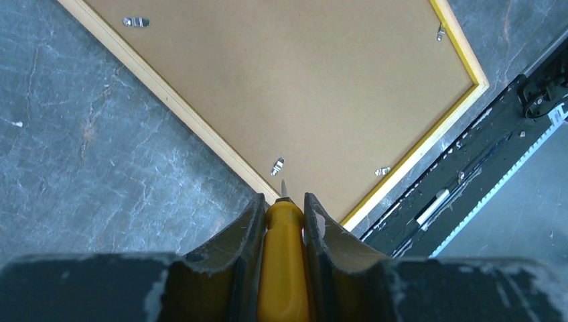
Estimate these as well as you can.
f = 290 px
How much deeper does the spot at pixel (443, 100) sit in the image than the spot at pixel (102, 219)?
a) 9.0 cm b) 4.8 cm c) 31.4 cm d) 16.8 cm
Answer:
a)
Quick check: how far is the small clip @ (276, 166) from the spot at pixel (443, 100)?
a) 12.4 cm b) 6.1 cm c) 25.2 cm
Answer:
c)
Which is closer to where the photo was taken from, the spot at pixel (169, 13) or the small clip @ (276, 166)?
a) the spot at pixel (169, 13) b) the small clip @ (276, 166)
Answer:
a)
distance the spot at pixel (266, 15) and the spot at pixel (169, 13)
a) 6.1 cm b) 9.7 cm c) 3.8 cm
Answer:
b)
Depth to the spot at pixel (266, 15), please.
a) 62.7 cm b) 30.9 cm c) 7.5 cm d) 15.2 cm
Answer:
b)
